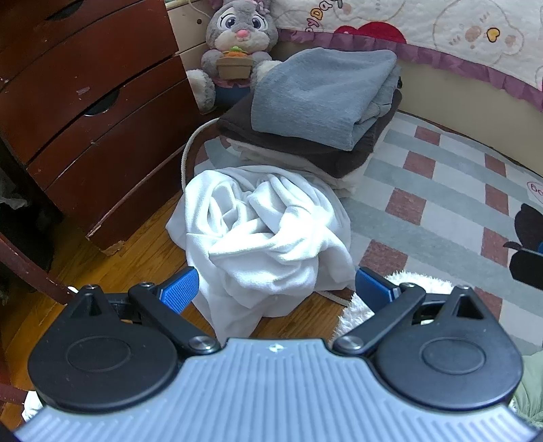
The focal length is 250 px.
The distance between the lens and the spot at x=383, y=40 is 51.6 centimeters.
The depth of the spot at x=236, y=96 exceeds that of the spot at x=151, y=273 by 19.5 centimeters.
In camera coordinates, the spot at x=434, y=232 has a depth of 46.0 centimeters.
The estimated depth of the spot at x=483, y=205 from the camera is 48.2 centimeters.
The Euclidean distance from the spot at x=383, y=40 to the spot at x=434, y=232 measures 51.0 centimeters.
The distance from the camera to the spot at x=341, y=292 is 41.9 centimeters.
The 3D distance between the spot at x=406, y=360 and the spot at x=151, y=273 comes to 53.1 centimeters.
